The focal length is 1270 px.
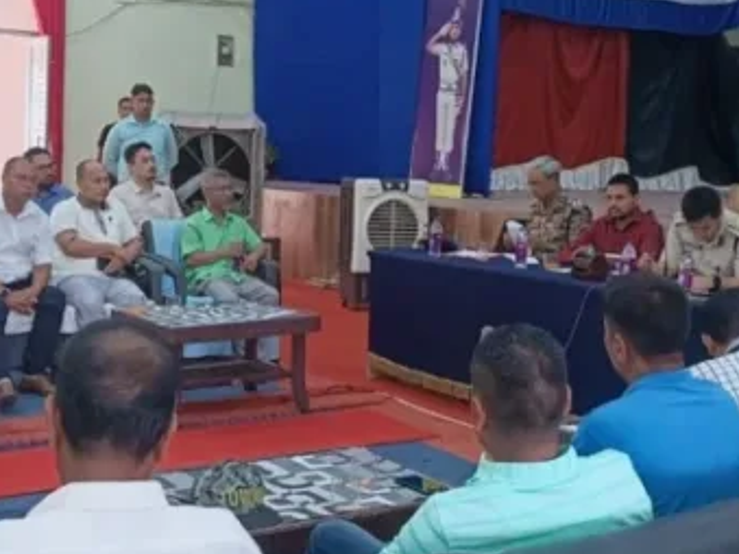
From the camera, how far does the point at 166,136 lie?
28.8ft

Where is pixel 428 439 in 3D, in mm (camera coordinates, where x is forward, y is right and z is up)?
(5108, 233, -647)

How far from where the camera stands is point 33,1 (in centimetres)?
981

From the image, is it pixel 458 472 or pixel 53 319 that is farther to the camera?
pixel 53 319

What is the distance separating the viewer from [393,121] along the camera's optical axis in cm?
941

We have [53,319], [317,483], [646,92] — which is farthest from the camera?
[646,92]

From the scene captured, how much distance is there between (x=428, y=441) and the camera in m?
5.06

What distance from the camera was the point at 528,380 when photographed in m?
1.95

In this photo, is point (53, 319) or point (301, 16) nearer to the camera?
point (53, 319)

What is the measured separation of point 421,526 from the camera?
6.23ft

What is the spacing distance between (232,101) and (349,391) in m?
5.76

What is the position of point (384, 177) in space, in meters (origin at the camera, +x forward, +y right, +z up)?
(9.46, 0.11, 0.74)

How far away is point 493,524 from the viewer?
1882mm

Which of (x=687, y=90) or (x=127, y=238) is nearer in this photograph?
(x=127, y=238)

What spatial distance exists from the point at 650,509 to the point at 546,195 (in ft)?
14.4

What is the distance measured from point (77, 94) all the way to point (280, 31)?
188 centimetres

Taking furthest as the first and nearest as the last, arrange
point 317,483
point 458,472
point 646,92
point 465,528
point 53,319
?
point 646,92, point 53,319, point 458,472, point 317,483, point 465,528

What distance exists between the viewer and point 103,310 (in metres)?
5.78

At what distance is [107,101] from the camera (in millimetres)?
10404

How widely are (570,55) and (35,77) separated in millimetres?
4246

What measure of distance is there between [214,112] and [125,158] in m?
3.09

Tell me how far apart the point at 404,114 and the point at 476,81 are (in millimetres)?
872

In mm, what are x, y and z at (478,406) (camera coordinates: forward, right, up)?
(2016, 171, -204)
